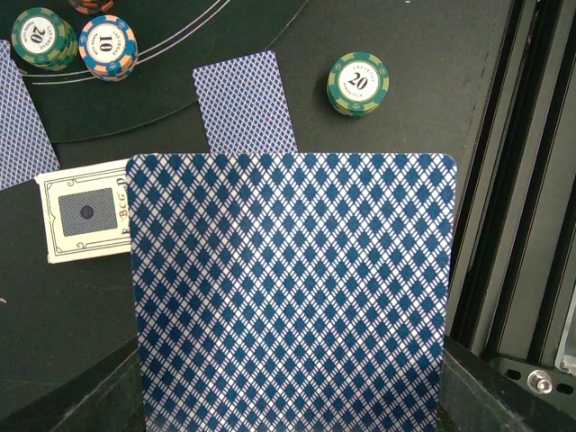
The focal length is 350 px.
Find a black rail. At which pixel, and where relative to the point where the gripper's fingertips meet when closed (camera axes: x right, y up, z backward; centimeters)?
(531,180), offset (17.1, 6.0, -15.1)

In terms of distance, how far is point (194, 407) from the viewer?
0.07 m

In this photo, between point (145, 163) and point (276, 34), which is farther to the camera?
point (276, 34)

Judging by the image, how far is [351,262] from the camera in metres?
0.07

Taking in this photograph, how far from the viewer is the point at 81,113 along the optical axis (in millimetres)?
265

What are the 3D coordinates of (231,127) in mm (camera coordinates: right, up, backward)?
(-42, 66, -258)

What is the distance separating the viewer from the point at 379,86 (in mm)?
234

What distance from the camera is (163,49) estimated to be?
26.0 centimetres

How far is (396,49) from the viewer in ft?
0.83

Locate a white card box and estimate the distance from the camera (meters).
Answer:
[85,211], 0.245 meters

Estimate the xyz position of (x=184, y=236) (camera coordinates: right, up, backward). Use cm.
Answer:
(-2.0, -0.3, -6.6)

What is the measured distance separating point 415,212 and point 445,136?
0.21 meters

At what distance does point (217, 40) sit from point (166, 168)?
23.1 cm

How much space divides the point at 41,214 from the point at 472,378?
0.30 m

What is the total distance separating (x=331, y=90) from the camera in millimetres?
236

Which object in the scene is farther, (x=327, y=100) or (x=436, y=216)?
(x=327, y=100)

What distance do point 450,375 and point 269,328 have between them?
0.04 metres

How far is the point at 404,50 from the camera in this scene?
252mm
